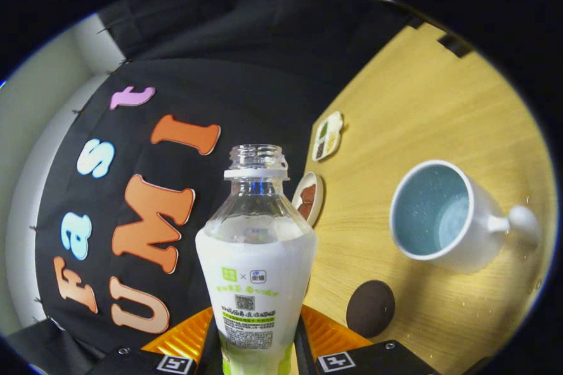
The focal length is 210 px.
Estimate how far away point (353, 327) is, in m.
0.25
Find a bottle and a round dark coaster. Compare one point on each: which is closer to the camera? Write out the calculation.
Bottle: pixel (255, 239), depth ≈ 8.2 cm
Round dark coaster: pixel (370, 306), depth ≈ 23.9 cm
Depths: 8.2 < 23.9
Closer to the camera: bottle
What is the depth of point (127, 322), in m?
0.65
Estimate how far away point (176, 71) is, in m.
0.76
